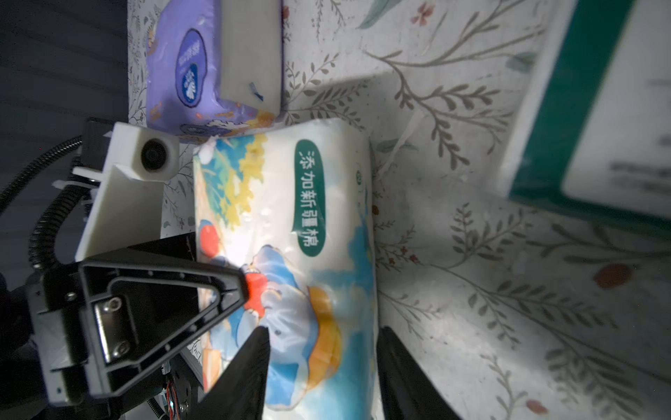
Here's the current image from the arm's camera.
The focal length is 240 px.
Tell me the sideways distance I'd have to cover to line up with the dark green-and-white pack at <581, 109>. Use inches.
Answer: Maybe 2.2 inches to the right.
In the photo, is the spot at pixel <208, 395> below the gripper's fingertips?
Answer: Yes.
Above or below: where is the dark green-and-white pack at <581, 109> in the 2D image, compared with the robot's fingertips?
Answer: The dark green-and-white pack at <581, 109> appears above the robot's fingertips in the 2D image.
